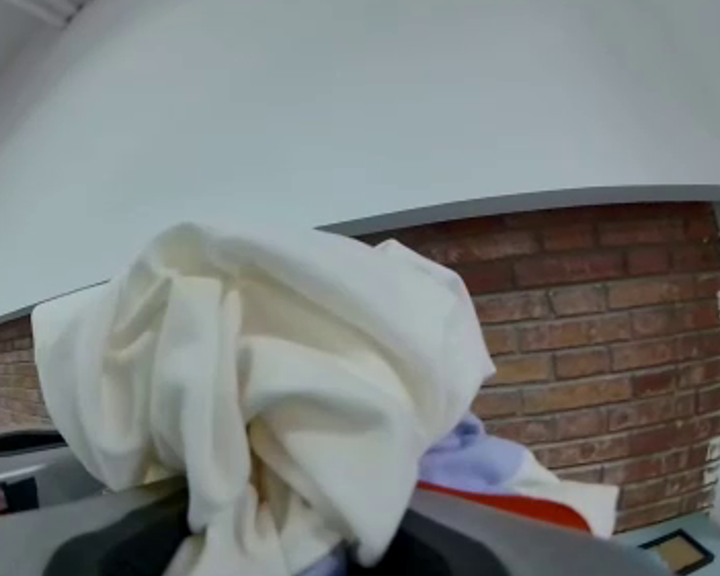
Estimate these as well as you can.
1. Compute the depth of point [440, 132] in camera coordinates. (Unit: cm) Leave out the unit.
49.8
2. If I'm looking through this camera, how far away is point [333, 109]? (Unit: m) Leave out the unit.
0.528
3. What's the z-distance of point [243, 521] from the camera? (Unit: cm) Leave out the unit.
6.4
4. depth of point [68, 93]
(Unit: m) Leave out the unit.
0.682
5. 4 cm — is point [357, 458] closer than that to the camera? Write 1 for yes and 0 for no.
0
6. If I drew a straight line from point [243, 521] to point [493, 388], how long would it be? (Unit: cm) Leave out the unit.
60.1
